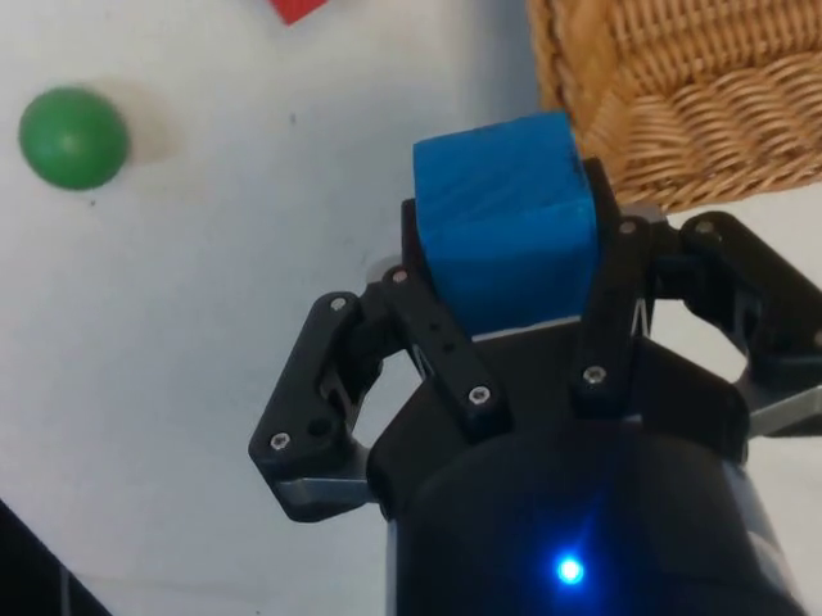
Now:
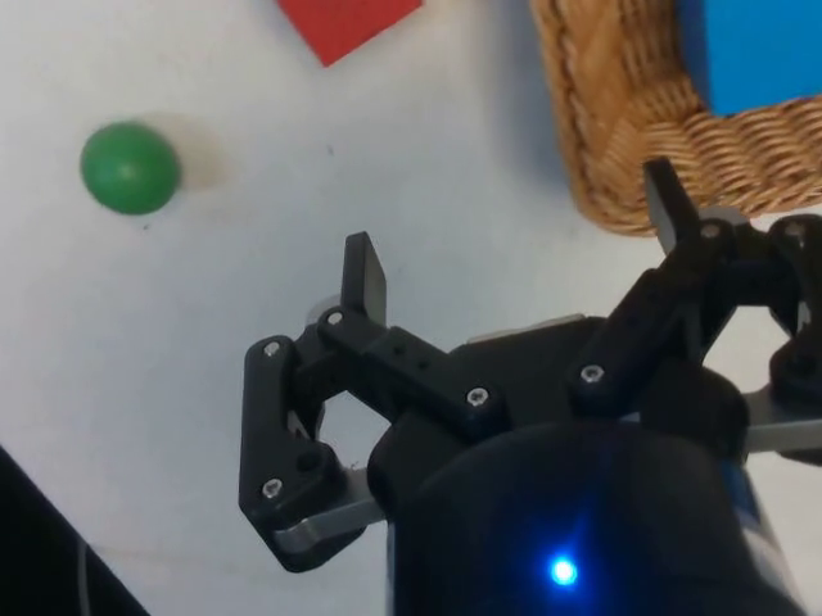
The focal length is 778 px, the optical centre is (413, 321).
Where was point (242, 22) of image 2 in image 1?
out of view
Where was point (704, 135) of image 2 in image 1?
[694, 109]
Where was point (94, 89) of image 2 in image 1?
[33, 51]
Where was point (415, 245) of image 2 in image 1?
[386, 225]
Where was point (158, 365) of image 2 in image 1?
[110, 351]
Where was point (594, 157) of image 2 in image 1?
[578, 130]
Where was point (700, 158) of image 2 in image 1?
[690, 134]
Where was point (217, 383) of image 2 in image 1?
[174, 370]
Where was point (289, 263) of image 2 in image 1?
[251, 243]
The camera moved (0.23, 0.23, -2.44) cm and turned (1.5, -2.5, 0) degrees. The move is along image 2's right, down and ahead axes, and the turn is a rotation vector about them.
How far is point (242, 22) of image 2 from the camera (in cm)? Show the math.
Match in image 1: out of view, so can't triangulate
Depth ≈ 35.4 cm
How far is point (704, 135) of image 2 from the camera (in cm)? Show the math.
Match in image 1: (694, 109)
Lens distortion: small
Without the rotation = (694, 109) rotated by (-1.5, 2.5, 0) degrees = (731, 127)
Disparity in x = 731 - 704 = 27 px
Pixels from centre = 731 - 413 = 318 px
Depth = (focal length * move right - pixels from centre * move ahead) / disparity = (778 * 0.23 - 318 * (-2.44)) / 27 = (178.94 - (-775.92)) / 27 = 954.86 / 27 = 35.4 cm
